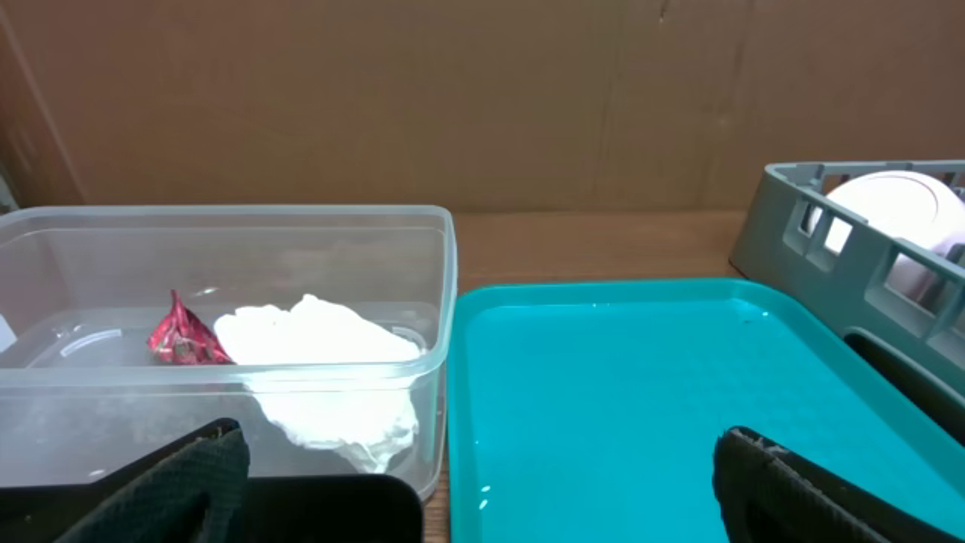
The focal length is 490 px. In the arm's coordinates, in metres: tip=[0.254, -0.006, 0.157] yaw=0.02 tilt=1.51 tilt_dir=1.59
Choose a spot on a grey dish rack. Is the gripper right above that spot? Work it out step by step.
Grey dish rack: at (902, 332)
Where the gripper would land: below the image
Offset right in the image: about 0.291 m
Offset up in the image: about 0.204 m
Image right, in the arm's axes = (cos(yaw), sin(yaw)) = (cos(0.02), sin(0.02)) = (1.000, 0.020)
Image up, in the arm's axes = (-sin(yaw), cos(yaw)) = (-0.020, 1.000)
Move = offset right * image right + offset up * image up = 0.291 * (1.000, 0.020) + 0.204 * (-0.020, 1.000) = (0.287, 0.210) m
New position = tip + move = (0.254, -0.006) + (0.287, 0.210) = (0.541, 0.204) m
Length of the move = sqrt(0.287^2 + 0.210^2) = 0.356 m
Lined up (within 0.02 m)? 0.356 >= 0.02, so no
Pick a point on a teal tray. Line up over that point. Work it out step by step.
Teal tray: at (608, 371)
Where the gripper would land: below the image
Offset right in the image: about 0.096 m
Offset up in the image: about 0.213 m
Image right, in the arm's axes = (cos(yaw), sin(yaw)) = (cos(0.02), sin(0.02)) = (1.000, 0.020)
Image up, in the arm's axes = (-sin(yaw), cos(yaw)) = (-0.020, 1.000)
Move = offset right * image right + offset up * image up = 0.096 * (1.000, 0.020) + 0.213 * (-0.020, 1.000) = (0.092, 0.215) m
New position = tip + move = (0.254, -0.006) + (0.092, 0.215) = (0.346, 0.209) m
Length of the move = sqrt(0.092^2 + 0.215^2) = 0.234 m
Lined up before the move (within 0.02 m)? 0.234 >= 0.02, so no
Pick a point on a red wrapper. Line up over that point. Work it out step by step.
Red wrapper: at (186, 346)
Where the gripper would land: below the image
Offset right in the image: about -0.188 m
Offset up in the image: about 0.183 m
Image right, in the arm's axes = (cos(yaw), sin(yaw)) = (cos(0.02), sin(0.02)) = (1.000, 0.020)
Image up, in the arm's axes = (-sin(yaw), cos(yaw)) = (-0.020, 1.000)
Move = offset right * image right + offset up * image up = -0.188 * (1.000, 0.020) + 0.183 * (-0.020, 1.000) = (-0.192, 0.179) m
New position = tip + move = (0.254, -0.006) + (-0.192, 0.179) = (0.062, 0.173) m
Length of the move = sqrt((-0.192)^2 + 0.179^2) = 0.262 m
Lined up before the move (within 0.02 m)? 0.262 >= 0.02, so no
